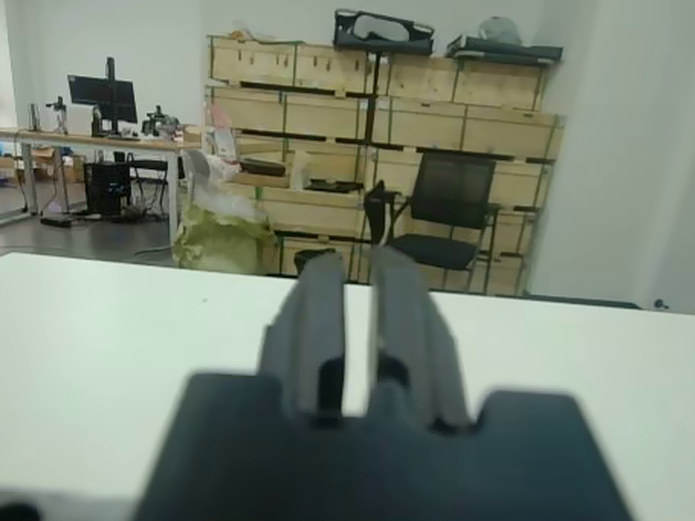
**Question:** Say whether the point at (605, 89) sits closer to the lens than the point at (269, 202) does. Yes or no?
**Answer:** yes

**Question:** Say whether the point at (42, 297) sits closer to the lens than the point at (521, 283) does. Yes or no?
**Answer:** yes

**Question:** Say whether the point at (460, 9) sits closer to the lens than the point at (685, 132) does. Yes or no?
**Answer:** no

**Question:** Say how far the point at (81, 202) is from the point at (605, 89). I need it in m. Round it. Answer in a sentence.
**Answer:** The point at (81, 202) and the point at (605, 89) are 3.8 m apart.

